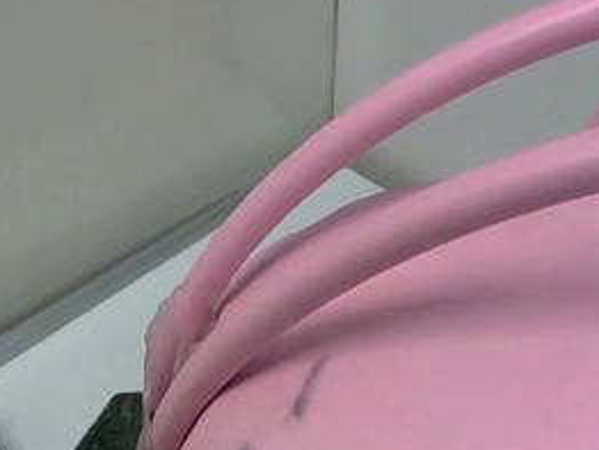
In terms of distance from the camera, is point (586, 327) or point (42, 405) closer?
point (586, 327)

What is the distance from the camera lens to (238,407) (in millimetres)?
93

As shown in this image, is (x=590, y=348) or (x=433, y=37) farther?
(x=433, y=37)

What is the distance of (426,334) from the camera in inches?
3.34

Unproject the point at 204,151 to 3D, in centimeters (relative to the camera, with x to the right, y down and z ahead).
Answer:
(-10.2, -7.6, 96.4)

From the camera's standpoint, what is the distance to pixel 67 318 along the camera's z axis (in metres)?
0.887

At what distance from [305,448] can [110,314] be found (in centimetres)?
83.3

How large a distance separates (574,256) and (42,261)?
0.833 metres

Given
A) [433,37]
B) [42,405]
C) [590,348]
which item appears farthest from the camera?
[433,37]

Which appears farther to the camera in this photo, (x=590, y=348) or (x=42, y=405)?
(x=42, y=405)

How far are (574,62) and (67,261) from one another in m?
0.507

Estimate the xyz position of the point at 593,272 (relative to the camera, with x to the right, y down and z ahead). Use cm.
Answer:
(2.6, 0.4, 8.3)

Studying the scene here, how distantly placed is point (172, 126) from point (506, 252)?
839mm

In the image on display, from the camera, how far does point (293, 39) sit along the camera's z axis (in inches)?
38.41

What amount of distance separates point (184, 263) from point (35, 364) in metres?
0.193

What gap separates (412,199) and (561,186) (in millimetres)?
14

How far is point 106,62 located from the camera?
803 mm

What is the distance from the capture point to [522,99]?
877 mm

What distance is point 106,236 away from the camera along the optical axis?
920 mm

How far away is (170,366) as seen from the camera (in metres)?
0.108

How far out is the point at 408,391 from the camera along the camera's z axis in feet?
0.267

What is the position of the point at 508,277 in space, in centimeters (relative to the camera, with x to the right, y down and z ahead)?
(1.9, 0.5, 8.5)

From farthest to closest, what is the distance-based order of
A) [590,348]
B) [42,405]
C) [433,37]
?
[433,37] → [42,405] → [590,348]
